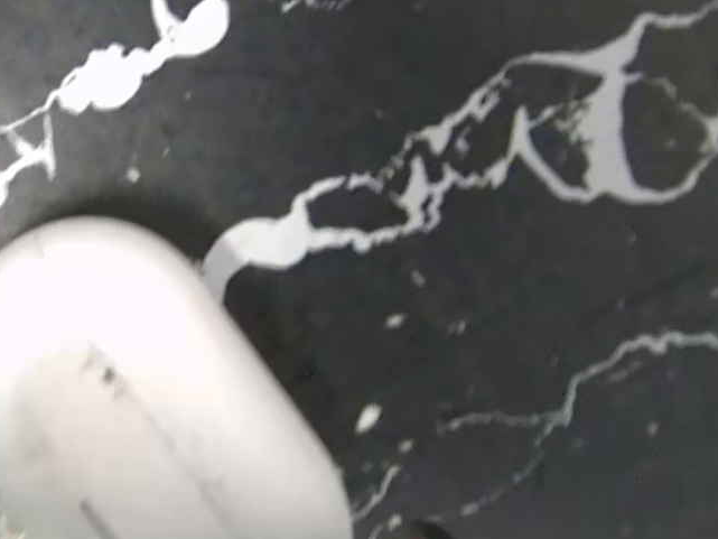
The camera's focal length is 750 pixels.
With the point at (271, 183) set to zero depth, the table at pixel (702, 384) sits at 2.9 cm.
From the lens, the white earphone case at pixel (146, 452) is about 9.9 cm away.
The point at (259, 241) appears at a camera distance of 11.9 cm.
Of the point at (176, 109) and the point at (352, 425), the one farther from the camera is the point at (352, 425).
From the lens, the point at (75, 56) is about 10.4 cm away.
